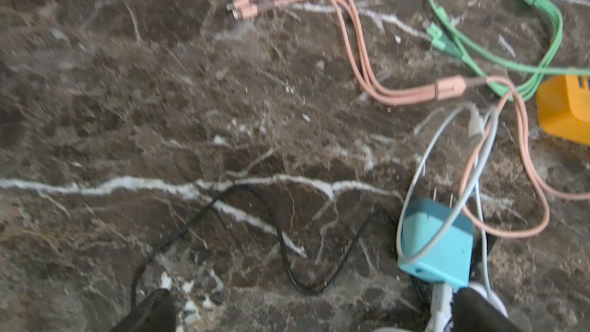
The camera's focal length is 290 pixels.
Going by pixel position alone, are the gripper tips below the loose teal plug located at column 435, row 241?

Yes.

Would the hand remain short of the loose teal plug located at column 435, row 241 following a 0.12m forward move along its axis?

no

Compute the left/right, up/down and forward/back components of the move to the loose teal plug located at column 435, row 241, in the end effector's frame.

It's 0.081m right, 0.046m down and 0.075m forward in the gripper's frame.

